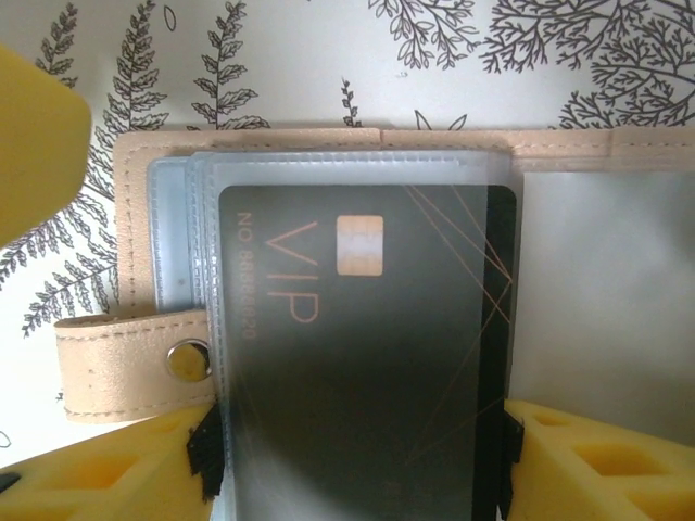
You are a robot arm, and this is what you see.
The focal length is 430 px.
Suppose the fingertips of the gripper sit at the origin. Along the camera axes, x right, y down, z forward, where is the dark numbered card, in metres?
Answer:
[0.002, -0.029, -0.015]
